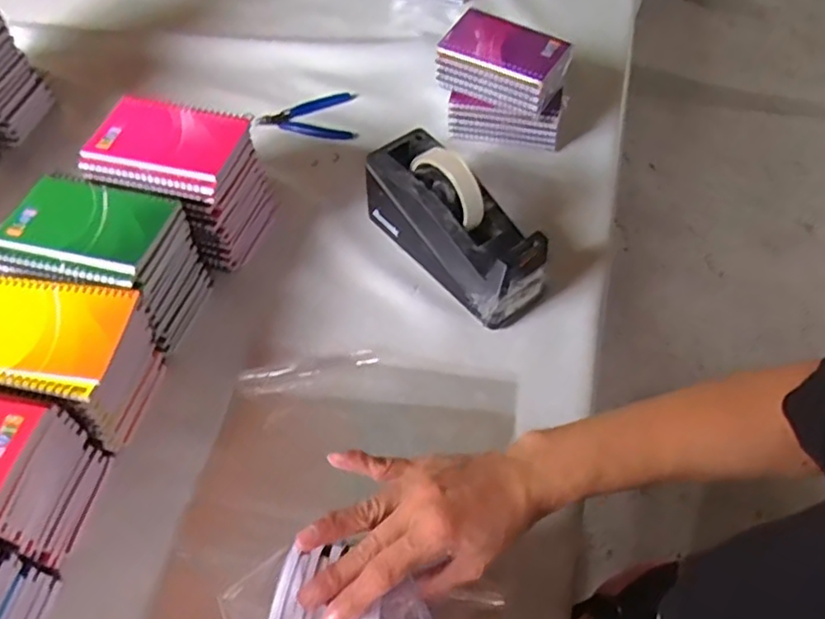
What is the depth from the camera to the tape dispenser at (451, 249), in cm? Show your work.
Edges: (374, 150), (537, 300)
Actual size parallel to the image plane ≈ 22.3 cm
Size in pixels = sqrt((537 - 374)^2 + (300 - 150)^2) = 222 px
Focal length ≈ 610 px
Depth = focal length * actual size / size in pixels = 610 * 22.3 / 222 = 61.3 cm
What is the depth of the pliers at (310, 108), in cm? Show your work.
Edges: (255, 122), (357, 95)
Actual size parallel to the image plane ≈ 13.5 cm
Size in pixels = sqrt((357 - 255)^2 + (122 - 95)^2) = 106 px
Depth = focal length * actual size / size in pixels = 610 * 13.5 / 106 = 77.7 cm
